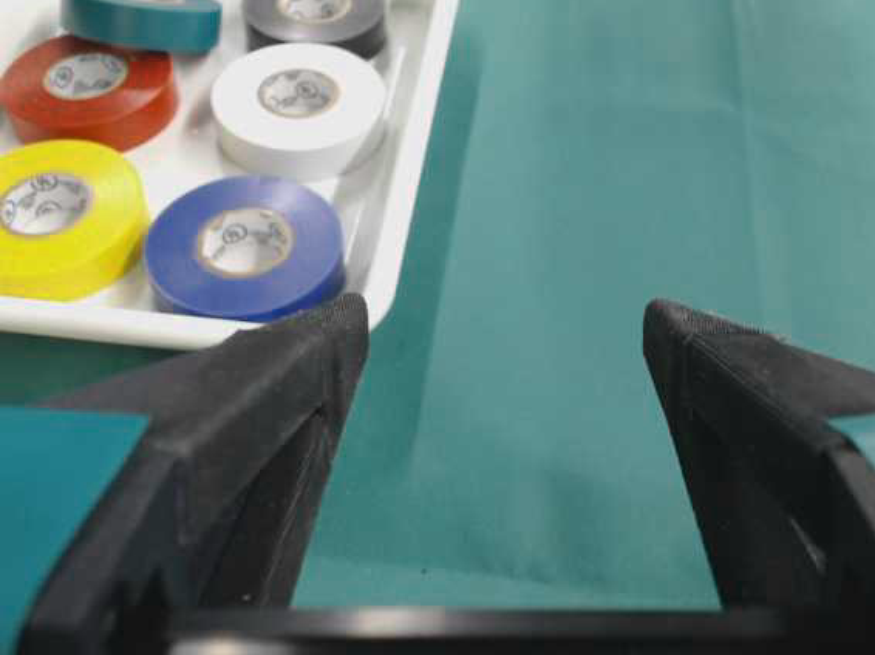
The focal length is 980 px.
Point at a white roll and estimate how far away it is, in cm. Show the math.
Position in the image: (300, 105)
Edges: (214, 111), (382, 111)
Apparent size = 382 - 214 = 168 px
Real size ≈ 7.3 cm
Distance from the camera = focal length * real size / apparent size = 980 * 7.3 / 168 = 42.6 cm
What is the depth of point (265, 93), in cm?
44.2
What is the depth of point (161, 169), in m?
0.43
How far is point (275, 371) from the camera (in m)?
0.12
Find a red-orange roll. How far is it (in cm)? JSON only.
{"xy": [73, 87], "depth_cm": 44.0}
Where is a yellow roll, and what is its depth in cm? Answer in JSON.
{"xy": [73, 210], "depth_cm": 39.8}
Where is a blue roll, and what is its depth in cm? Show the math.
Position in the image: (249, 246)
Edges: (146, 248), (342, 248)
Apparent size = 342 - 146 = 196 px
Real size ≈ 7.4 cm
Distance from the camera = focal length * real size / apparent size = 980 * 7.4 / 196 = 37.0 cm
